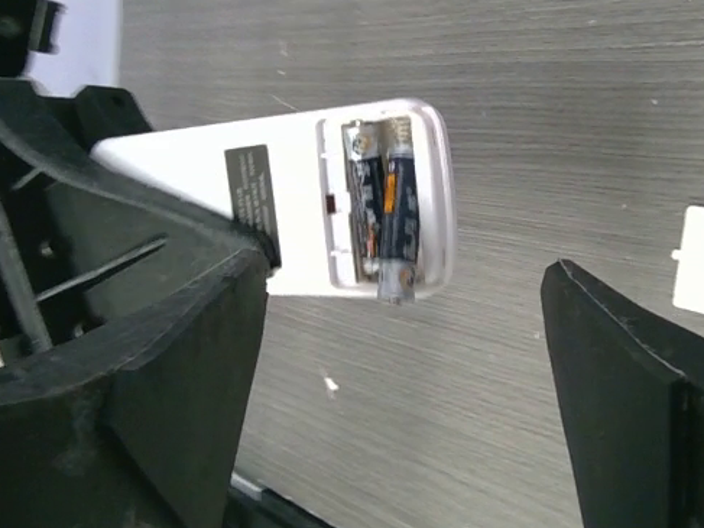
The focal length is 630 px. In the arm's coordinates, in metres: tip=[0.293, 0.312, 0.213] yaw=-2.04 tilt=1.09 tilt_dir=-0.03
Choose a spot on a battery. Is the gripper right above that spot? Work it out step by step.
Battery: at (401, 213)
Where the gripper would land: (462, 267)
Gap right in the picture ≈ -0.012 m
Gap up in the picture ≈ 0.014 m
Picture right, in the arm's axes = (cos(yaw), sin(yaw)) = (cos(-2.04), sin(-2.04)) = (-0.452, -0.892)
Picture up, in the arm's axes = (-sin(yaw), cos(yaw)) = (0.892, -0.452)
Move = gap right × picture right + gap up × picture up = -0.012 × (-0.452, -0.892) + 0.014 × (0.892, -0.452) = (0.018, 0.004) m
New position = tip + move = (0.293, 0.312) + (0.018, 0.004) = (0.311, 0.316) m
Distance to move = √(0.018² + 0.004²) = 0.018 m
Lined up (within 0.02 m)? 0.018 < 0.02, so yes
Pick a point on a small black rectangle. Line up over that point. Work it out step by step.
Small black rectangle: at (247, 167)
Where the gripper would land: (462, 267)
Gap right in the picture ≈ -0.059 m
Gap up in the picture ≈ 0.028 m
Picture right, in the arm's axes = (cos(yaw), sin(yaw)) = (cos(-2.04), sin(-2.04)) = (-0.452, -0.892)
Picture up, in the arm's axes = (-sin(yaw), cos(yaw)) = (0.892, -0.452)
Move = gap right × picture right + gap up × picture up = -0.059 × (-0.452, -0.892) + 0.028 × (0.892, -0.452) = (0.052, 0.040) m
New position = tip + move = (0.293, 0.312) + (0.052, 0.040) = (0.345, 0.352) m
Distance to move = √(0.052² + 0.040²) = 0.066 m
Lined up before the move (within 0.02 m)? 0.066 ≥ 0.02, so no
